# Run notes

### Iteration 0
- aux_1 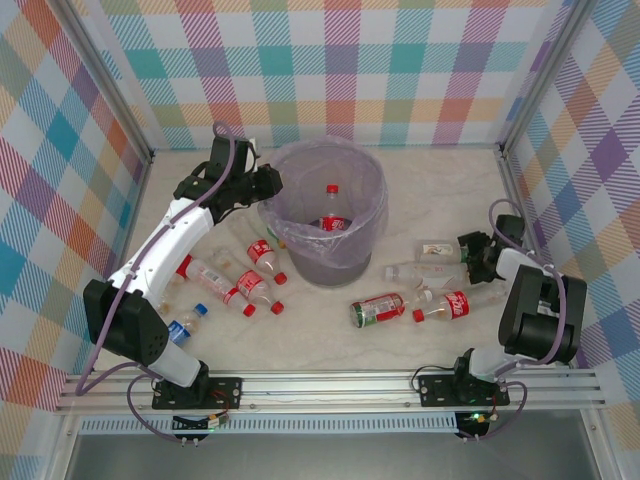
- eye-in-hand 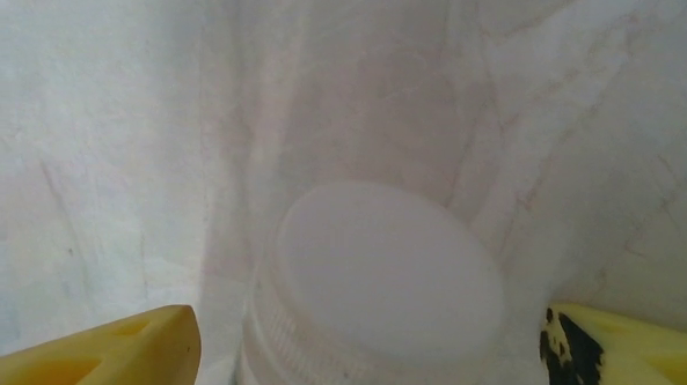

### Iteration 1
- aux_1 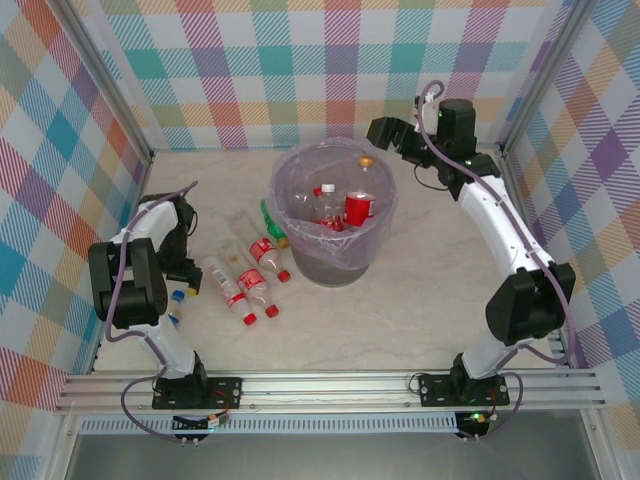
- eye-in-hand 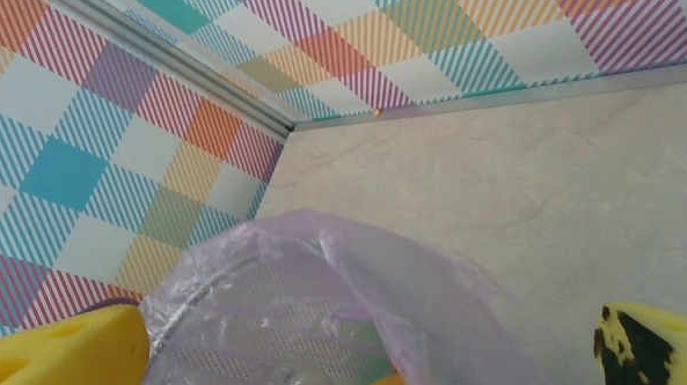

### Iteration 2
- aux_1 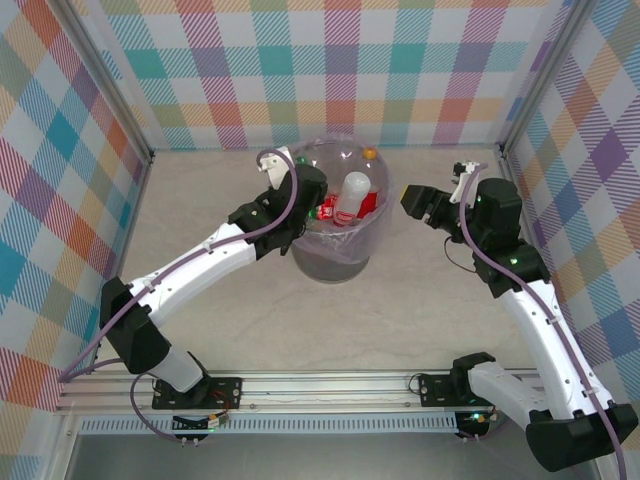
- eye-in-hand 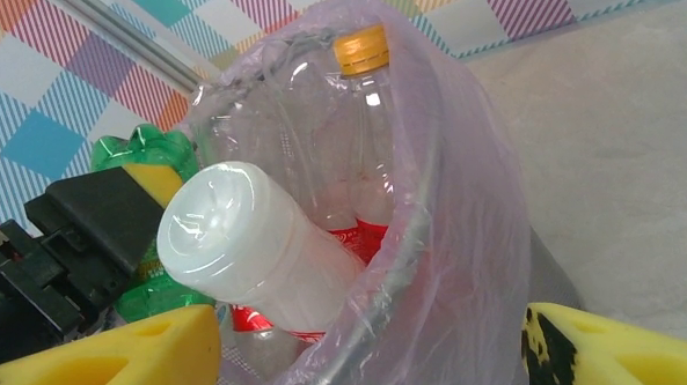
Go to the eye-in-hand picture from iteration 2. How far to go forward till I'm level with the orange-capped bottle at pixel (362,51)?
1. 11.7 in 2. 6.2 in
2.
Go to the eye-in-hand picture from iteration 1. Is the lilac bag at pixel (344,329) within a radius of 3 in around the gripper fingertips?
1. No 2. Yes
1.
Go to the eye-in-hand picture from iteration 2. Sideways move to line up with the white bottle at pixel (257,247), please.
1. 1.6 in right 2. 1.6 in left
2.
